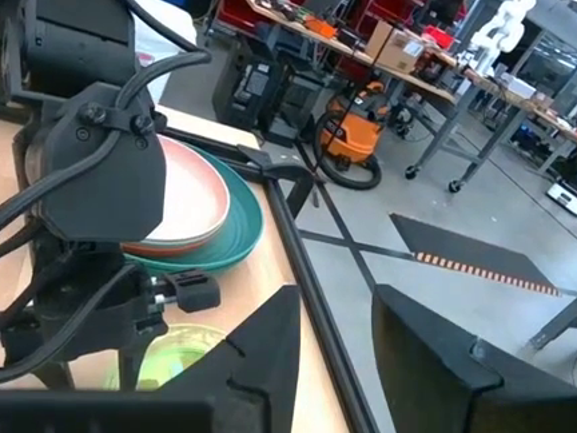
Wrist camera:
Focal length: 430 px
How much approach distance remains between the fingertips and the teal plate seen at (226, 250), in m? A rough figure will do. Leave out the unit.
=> 0.35
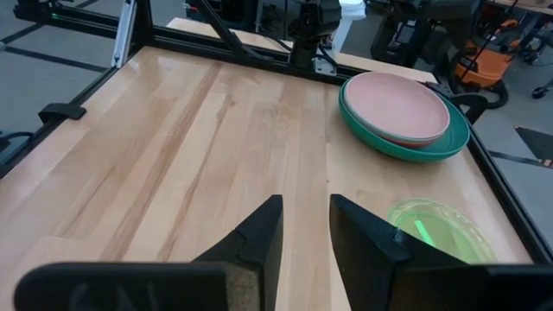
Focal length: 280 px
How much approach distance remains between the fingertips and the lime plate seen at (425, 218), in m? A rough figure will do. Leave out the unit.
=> 0.26
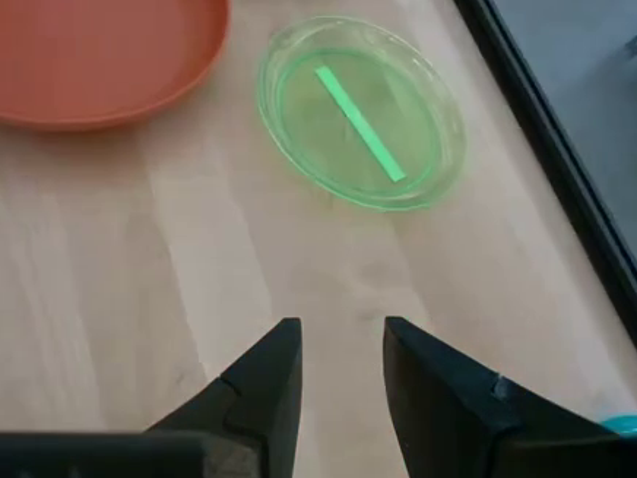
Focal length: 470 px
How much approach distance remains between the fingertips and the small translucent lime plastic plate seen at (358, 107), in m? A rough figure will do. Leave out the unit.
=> 0.25
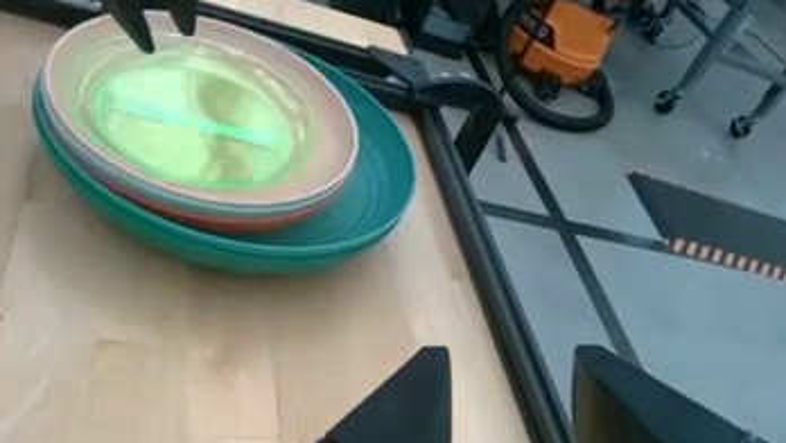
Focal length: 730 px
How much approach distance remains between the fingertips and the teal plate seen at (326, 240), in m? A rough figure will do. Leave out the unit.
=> 0.34
